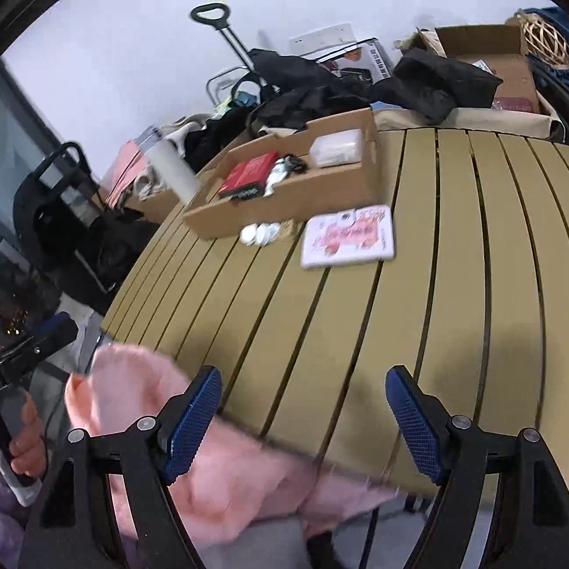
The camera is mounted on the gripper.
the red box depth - 46 cm.
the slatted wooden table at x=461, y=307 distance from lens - 22 cm.
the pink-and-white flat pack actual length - 11 cm.
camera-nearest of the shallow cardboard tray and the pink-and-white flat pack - The pink-and-white flat pack.
